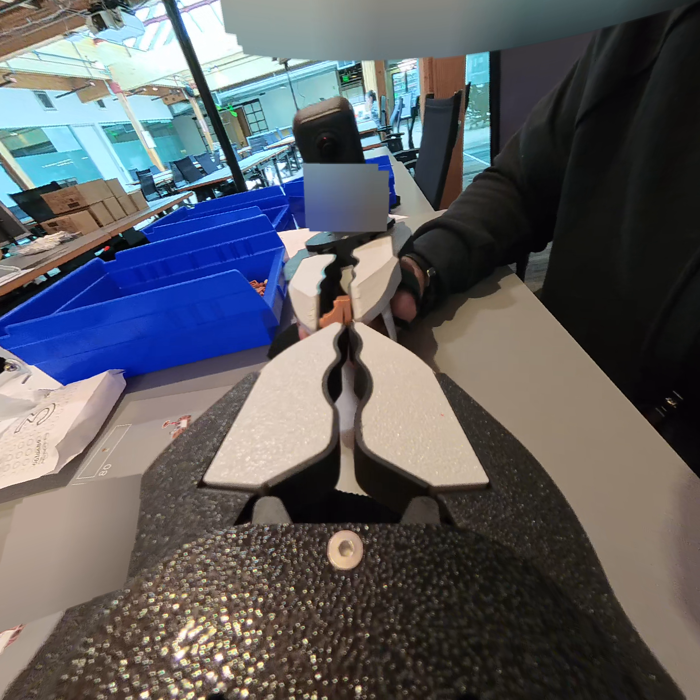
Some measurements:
From the camera's viewpoint, is the point at <590, 326> closer in than the point at <650, 473>? (yes/no)

no

the depth at the point at <486, 361>?

Depth: 10.3 in.

Please tell me whether the point at <227, 381> or the point at <663, 592> is farther from the camera.

I think the point at <227, 381>.

What is the true 3D distance from the point at <650, 473> to the point at <590, 326>?

Approximately 5.0 in.

What's the camera depth reading for the point at <245, 485>?

The camera is 2.5 in from the point at <245, 485>.

I'm wondering how far the point at <486, 361> is from the point at <227, 381>.

I'd say 10.3 in.

